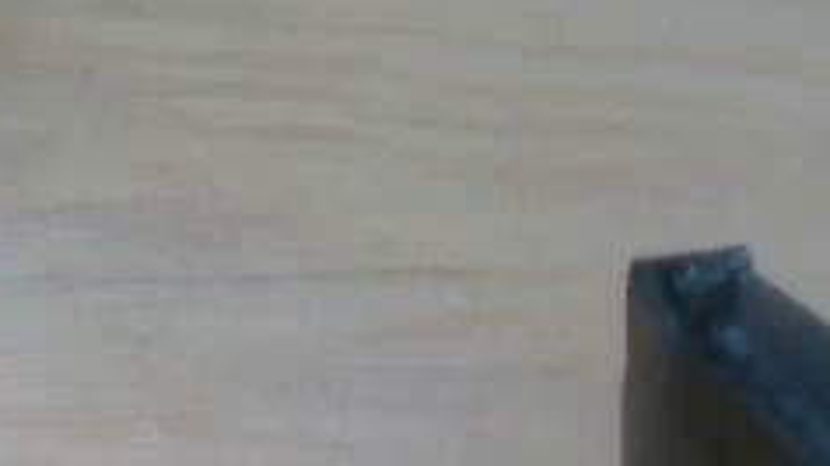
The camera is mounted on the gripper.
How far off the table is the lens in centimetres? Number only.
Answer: 27.6
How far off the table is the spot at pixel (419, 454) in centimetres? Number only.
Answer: 0.0
